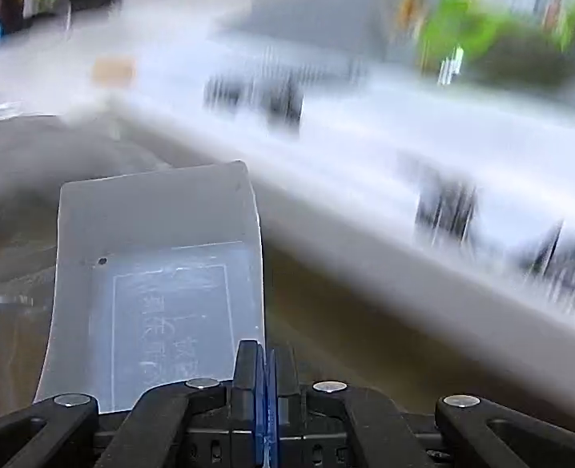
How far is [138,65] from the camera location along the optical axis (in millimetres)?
451

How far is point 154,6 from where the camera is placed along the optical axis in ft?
2.469

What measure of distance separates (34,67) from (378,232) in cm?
45.3

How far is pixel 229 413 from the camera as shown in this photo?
0.097 meters

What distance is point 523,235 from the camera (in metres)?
0.220

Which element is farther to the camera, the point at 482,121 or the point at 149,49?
the point at 149,49

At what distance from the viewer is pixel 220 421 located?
9.5 centimetres

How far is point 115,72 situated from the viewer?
1.463 feet

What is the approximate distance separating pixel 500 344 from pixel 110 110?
0.328 m

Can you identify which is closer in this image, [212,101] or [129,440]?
[129,440]

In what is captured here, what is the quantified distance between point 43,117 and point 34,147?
0.081 feet

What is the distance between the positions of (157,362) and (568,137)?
0.886 ft

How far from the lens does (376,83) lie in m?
0.398

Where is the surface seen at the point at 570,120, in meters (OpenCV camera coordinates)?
(0.178, -0.070, 0.343)

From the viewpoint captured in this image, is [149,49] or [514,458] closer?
[514,458]

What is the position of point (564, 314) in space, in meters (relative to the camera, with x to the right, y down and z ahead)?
(0.099, 0.029, 0.197)

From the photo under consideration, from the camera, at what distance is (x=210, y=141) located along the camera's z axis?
1.134 feet
